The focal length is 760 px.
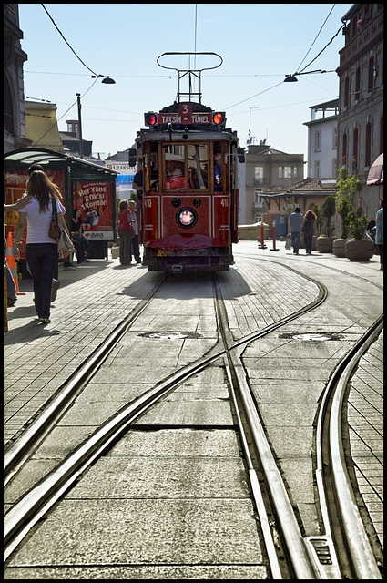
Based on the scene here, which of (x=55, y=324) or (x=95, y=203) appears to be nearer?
(x=55, y=324)

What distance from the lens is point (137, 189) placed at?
1694cm

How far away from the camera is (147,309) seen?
12.0m

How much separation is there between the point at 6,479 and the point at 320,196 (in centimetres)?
5564

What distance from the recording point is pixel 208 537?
3.43 m

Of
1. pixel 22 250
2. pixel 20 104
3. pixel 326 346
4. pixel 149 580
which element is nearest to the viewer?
pixel 149 580

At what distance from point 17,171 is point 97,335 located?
8.21 m

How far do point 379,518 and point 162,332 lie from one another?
20.1 feet

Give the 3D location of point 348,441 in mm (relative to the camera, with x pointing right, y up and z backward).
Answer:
(999, -966, -4926)

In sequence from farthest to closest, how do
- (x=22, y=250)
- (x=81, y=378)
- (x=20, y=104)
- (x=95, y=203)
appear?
(x=20, y=104) → (x=95, y=203) → (x=22, y=250) → (x=81, y=378)

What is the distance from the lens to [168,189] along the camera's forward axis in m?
16.4

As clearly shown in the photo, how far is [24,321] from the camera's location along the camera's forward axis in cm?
1051

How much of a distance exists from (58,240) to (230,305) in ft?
11.2

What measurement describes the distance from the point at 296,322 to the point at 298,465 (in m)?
6.12

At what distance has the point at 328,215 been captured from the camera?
112ft

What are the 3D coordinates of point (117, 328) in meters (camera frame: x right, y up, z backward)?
(-0.99, -0.48, -9.90)

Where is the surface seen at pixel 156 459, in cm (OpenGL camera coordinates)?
(-22, -101, -460)

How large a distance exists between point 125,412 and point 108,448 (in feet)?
2.59

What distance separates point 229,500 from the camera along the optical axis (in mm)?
3900

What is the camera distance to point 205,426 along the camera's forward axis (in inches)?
208

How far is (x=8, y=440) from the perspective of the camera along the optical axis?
16.2 ft

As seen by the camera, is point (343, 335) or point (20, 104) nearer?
point (343, 335)

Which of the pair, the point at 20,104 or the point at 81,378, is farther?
the point at 20,104
